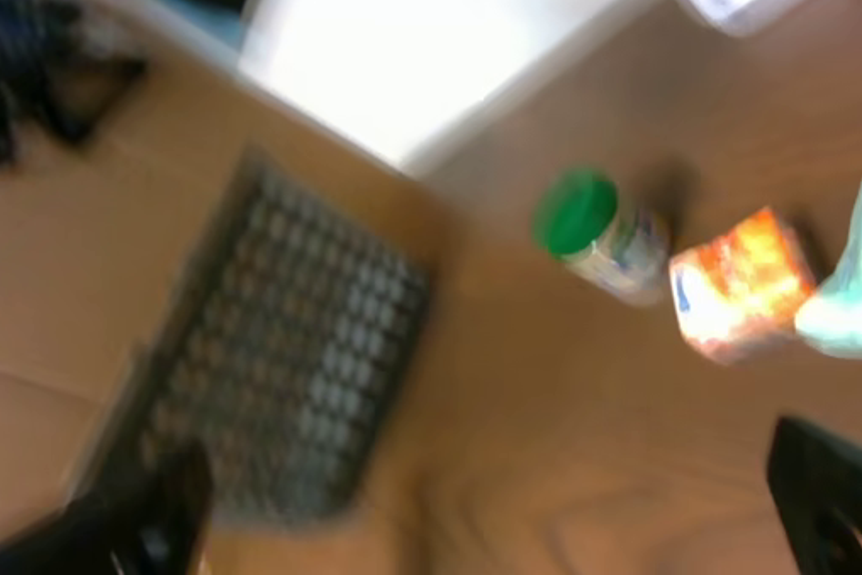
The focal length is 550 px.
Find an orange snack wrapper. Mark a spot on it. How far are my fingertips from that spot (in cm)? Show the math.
Where the fingertips would meet: pixel (477, 469), depth: about 9.5 cm
Orange snack wrapper: pixel (742, 280), depth: about 29.5 cm
Forward = object depth - fingertip depth = 29.5 - 9.5 = 20.0 cm
Right of the fingertips: about 14.2 cm
Down from the fingertips: about -2.8 cm
Total distance = sqrt(forward^2 + right^2 + down^2) = sqrt(20.0^2 + 14.2^2 + (-2.8)^2) = 24.7 cm
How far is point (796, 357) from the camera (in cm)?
28.5
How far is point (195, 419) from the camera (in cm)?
54.0
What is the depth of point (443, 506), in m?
0.493
